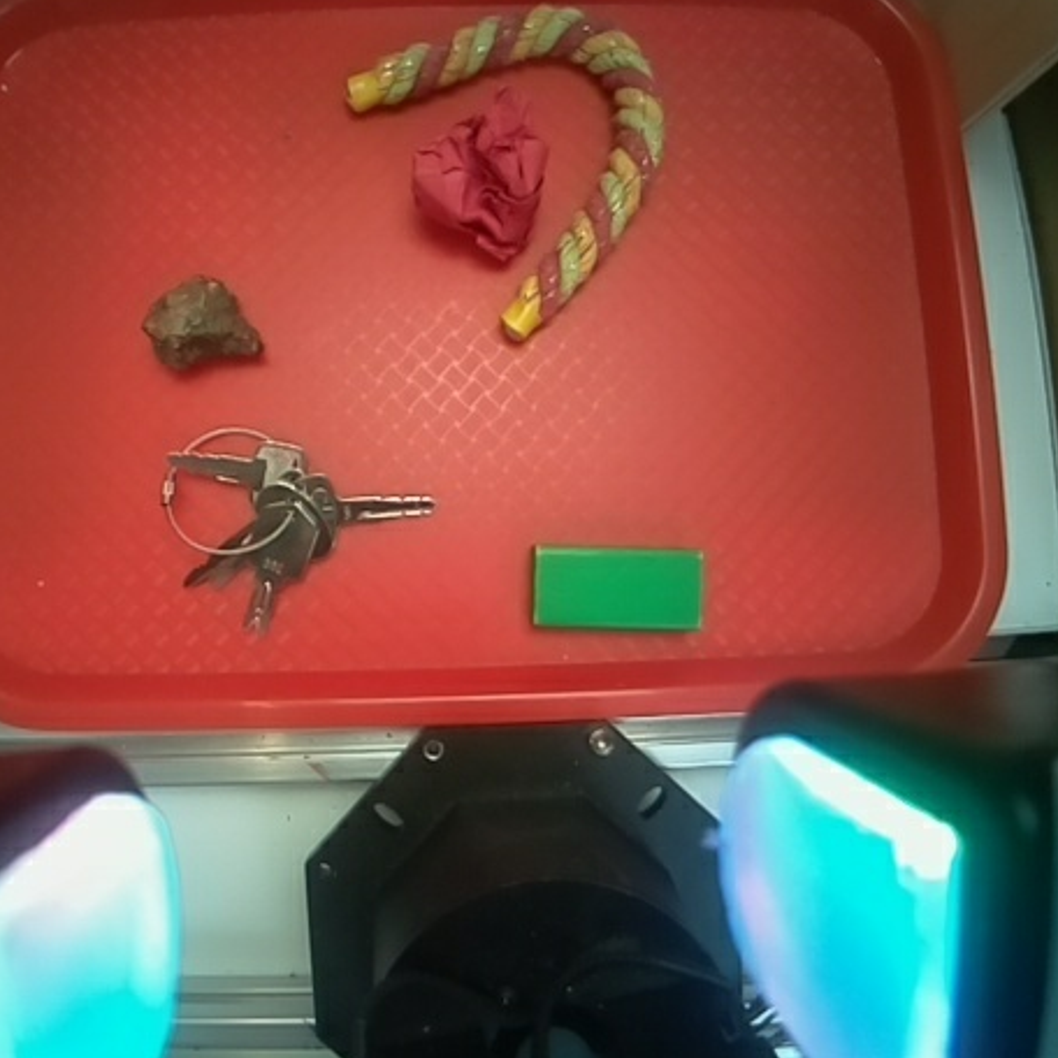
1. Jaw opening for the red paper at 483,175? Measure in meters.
0.046 m
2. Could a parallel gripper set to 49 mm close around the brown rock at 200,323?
yep
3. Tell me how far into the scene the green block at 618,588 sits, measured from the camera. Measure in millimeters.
277 mm
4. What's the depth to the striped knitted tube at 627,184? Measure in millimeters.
282 mm
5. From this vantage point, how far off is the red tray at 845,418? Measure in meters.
0.290 m
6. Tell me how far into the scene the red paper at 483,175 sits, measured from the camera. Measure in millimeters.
263 mm
